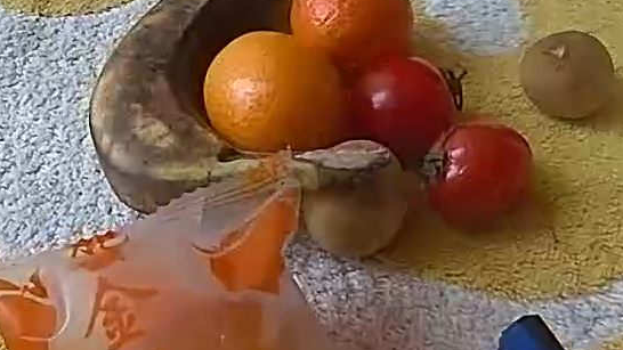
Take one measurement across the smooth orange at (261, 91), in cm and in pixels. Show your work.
Real span: about 3.8 cm
Opposite edges: (203, 91), (345, 91)
Span in the image = 345 - 203 = 142 px
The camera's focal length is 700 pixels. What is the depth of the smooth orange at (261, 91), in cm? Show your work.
Depth = focal length * real span / span in the image = 700 * 3.8 / 142 = 18.7 cm
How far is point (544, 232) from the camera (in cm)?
17.0
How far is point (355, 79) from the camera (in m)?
0.191
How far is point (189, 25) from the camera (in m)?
0.214
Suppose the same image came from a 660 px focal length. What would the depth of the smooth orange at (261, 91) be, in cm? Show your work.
Depth = focal length * real span / span in the image = 660 * 3.8 / 142 = 17.7 cm
